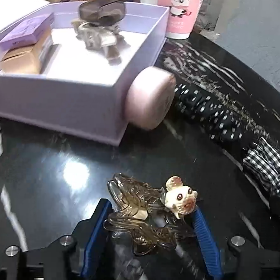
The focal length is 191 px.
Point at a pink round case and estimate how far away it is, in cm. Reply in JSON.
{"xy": [149, 99], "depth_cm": 12.5}
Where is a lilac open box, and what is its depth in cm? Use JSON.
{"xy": [76, 105], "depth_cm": 12.5}
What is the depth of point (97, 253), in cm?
7.9
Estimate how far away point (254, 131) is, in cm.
18.1
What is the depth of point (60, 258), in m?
0.062
